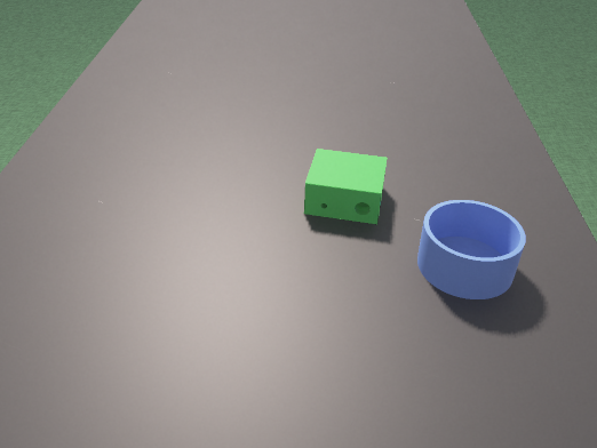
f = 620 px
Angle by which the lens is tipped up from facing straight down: 52 deg
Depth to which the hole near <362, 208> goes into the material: 1.2 centimeters
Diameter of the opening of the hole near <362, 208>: 1.3 centimeters
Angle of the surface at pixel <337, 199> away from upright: 0 deg
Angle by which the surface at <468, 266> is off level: 90 deg
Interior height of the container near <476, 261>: 3.5 centimeters
